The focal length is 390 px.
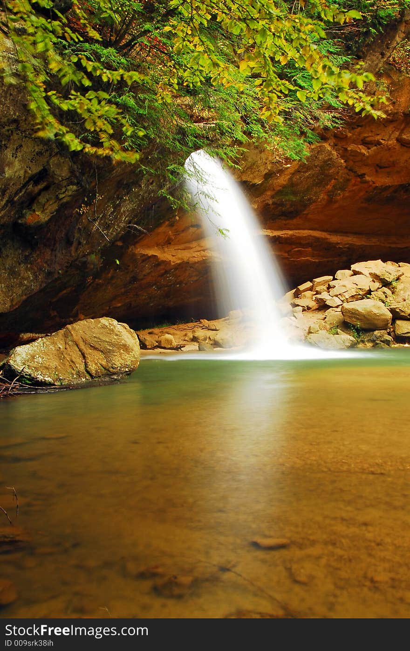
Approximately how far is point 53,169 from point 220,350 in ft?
27.3

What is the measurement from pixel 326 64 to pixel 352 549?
9.16ft

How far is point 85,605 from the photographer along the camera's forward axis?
1.30 meters

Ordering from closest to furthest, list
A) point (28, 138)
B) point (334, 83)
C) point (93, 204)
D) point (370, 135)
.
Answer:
point (334, 83) → point (28, 138) → point (93, 204) → point (370, 135)

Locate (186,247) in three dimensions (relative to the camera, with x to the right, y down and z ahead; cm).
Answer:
(-67, -284, 1438)

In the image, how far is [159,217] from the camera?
10.7 meters

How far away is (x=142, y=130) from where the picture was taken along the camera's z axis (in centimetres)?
447

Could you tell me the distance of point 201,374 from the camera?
7.56 meters

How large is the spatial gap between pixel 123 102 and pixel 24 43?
11.9 feet

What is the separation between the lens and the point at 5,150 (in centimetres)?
549

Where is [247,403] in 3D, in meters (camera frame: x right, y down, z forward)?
(0.50, 0.92, 4.65)

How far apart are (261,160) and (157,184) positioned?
4.64 m

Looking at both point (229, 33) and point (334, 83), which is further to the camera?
point (229, 33)

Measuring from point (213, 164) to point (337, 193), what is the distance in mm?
4976

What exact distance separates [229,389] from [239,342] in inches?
328

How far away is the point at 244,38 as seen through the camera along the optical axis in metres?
2.97

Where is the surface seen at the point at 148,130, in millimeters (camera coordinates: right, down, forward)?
(-1002, -3444, 6953)

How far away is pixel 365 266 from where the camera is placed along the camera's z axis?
1487cm

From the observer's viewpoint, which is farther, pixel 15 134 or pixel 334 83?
pixel 15 134

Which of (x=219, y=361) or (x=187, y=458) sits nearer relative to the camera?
(x=187, y=458)

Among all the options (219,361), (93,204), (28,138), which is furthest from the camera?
(219,361)

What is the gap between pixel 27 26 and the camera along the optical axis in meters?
2.96

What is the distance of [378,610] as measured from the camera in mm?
1267
